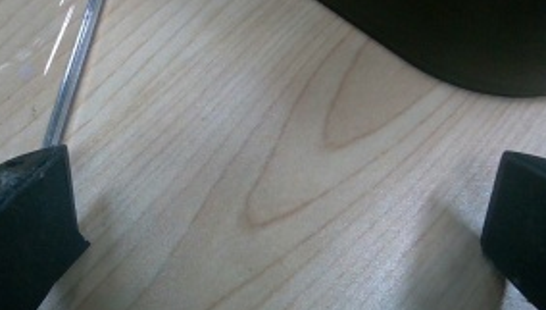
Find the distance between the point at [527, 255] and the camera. About 78 millimetres.
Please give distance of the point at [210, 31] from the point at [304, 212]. About 58 millimetres.
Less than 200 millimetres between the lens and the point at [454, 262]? Yep.
